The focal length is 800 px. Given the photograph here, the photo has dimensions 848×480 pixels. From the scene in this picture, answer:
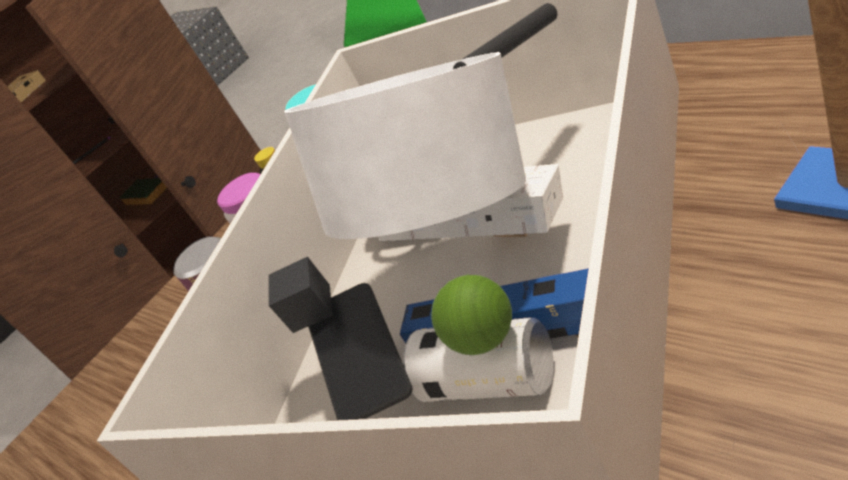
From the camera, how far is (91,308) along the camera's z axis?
175.7 cm

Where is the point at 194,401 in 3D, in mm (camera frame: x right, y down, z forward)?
(-209, 147, 730)

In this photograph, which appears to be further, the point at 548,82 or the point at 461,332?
the point at 548,82

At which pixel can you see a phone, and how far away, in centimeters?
(359, 356), 73.1 centimeters

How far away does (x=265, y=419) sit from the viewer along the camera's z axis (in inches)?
31.95

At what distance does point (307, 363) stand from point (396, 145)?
13.06 inches

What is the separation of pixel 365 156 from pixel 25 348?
7.546 ft

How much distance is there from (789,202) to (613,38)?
0.307 m

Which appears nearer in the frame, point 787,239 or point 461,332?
point 461,332

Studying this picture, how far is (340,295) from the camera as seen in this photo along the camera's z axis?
790mm

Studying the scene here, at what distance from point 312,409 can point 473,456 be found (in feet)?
1.100

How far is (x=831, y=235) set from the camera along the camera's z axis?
70.1cm

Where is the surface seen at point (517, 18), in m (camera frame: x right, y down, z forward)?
(0.111, -0.262, 0.949)

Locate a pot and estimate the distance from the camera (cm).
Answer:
(415, 142), 63.8 cm

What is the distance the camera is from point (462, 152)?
651mm

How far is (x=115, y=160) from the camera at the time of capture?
205.9 centimetres

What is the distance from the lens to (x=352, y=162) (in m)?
0.652

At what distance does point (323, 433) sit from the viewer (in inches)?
21.36

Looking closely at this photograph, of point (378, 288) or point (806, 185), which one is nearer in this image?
point (806, 185)
